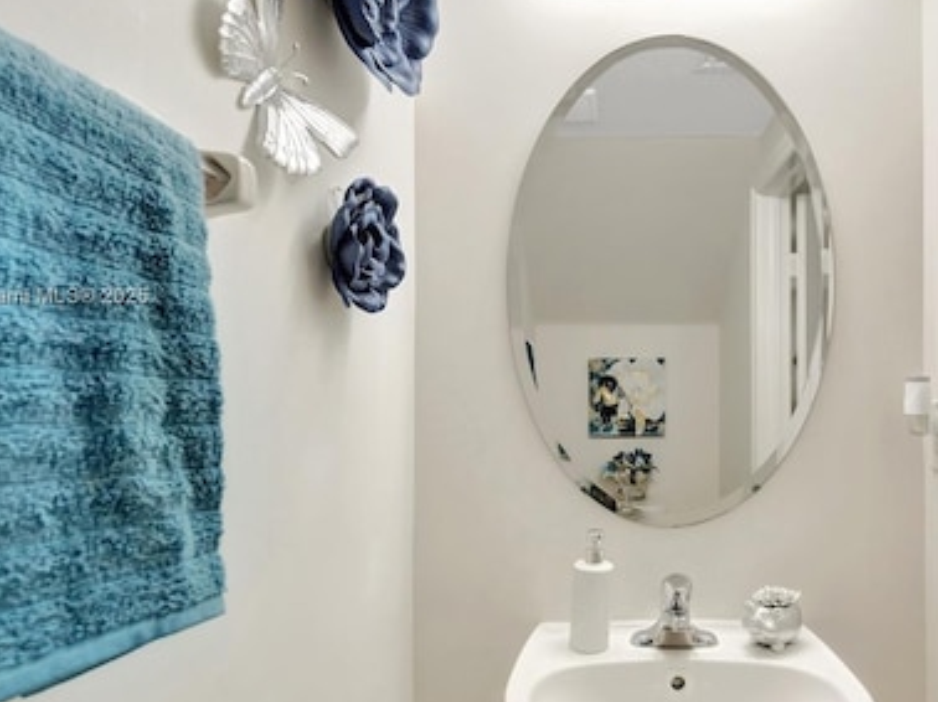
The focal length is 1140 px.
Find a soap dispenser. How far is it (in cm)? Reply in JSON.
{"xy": [591, 596], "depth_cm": 172.9}
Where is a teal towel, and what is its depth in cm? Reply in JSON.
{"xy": [70, 368], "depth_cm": 77.0}
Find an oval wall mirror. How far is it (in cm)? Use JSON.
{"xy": [668, 281], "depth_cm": 189.1}
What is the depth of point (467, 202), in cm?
186.9
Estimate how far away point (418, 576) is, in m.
1.83
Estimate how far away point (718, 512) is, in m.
1.85
